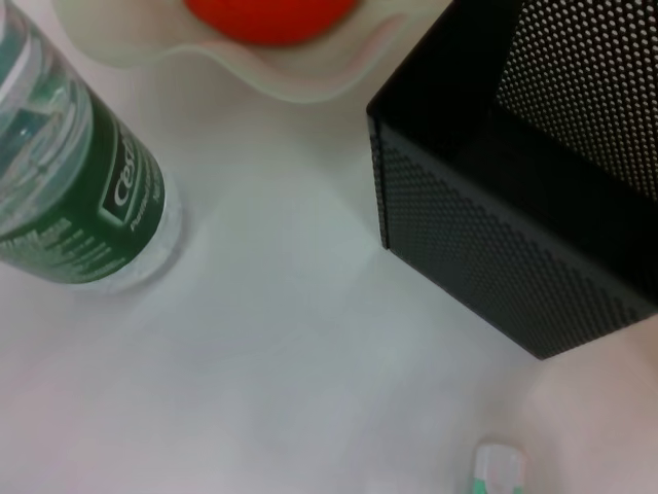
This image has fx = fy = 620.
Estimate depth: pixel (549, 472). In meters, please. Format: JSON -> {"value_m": 0.211}
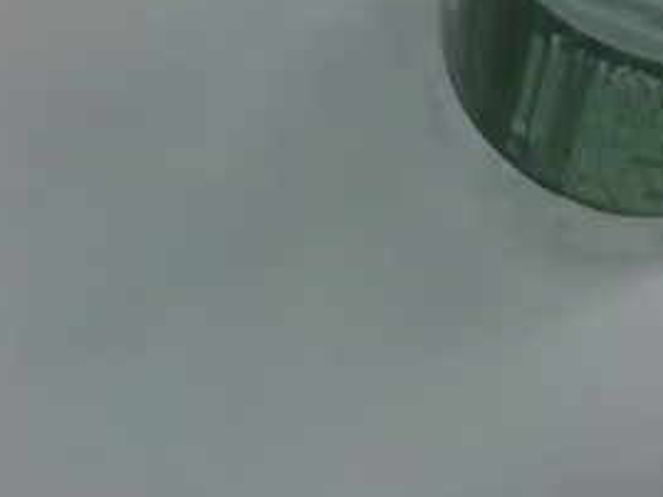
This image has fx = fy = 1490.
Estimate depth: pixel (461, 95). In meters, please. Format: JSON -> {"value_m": 0.208}
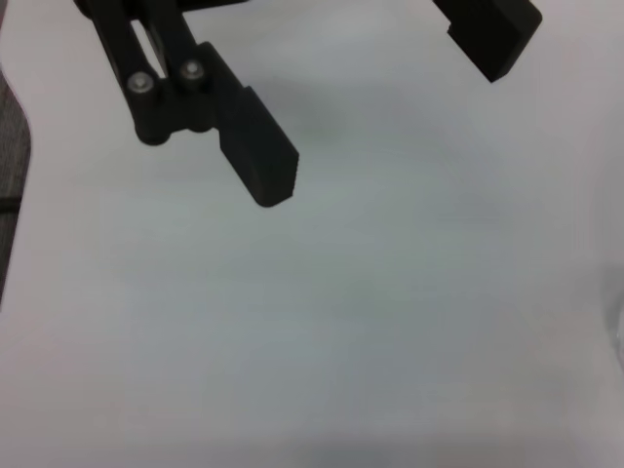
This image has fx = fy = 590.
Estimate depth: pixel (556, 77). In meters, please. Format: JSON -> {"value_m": 0.277}
